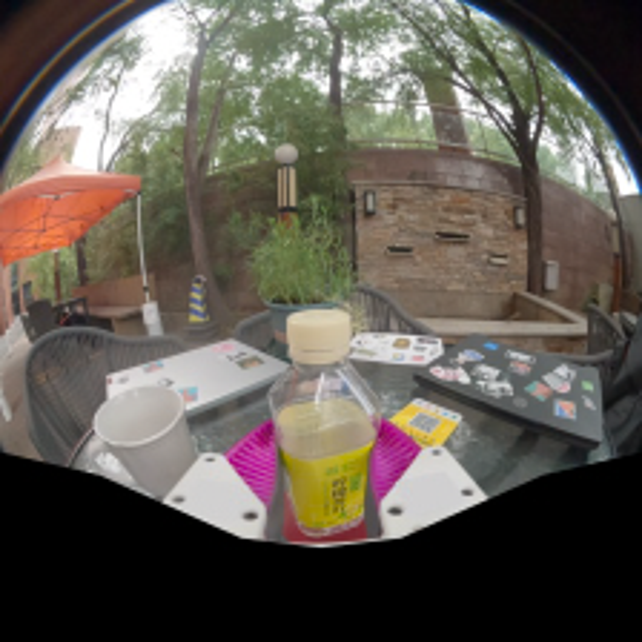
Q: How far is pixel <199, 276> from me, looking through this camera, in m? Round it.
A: Pixel <199, 276> is at a depth of 2.9 m.
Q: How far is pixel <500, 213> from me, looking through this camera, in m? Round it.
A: Pixel <500, 213> is at a depth of 2.6 m.
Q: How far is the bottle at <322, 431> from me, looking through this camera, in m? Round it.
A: The bottle at <322, 431> is at a depth of 0.1 m.
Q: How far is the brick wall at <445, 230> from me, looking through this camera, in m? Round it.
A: The brick wall at <445, 230> is at a depth of 2.8 m.
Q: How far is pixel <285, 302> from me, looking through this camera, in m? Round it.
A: Pixel <285, 302> is at a depth of 0.5 m.
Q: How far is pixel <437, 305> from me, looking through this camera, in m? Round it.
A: Pixel <437, 305> is at a depth of 3.1 m.
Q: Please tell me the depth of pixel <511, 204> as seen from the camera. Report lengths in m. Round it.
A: Along the camera's viewing axis, pixel <511, 204> is 2.5 m out.
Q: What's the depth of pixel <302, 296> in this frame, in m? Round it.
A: From the lens, pixel <302, 296> is about 0.4 m away.
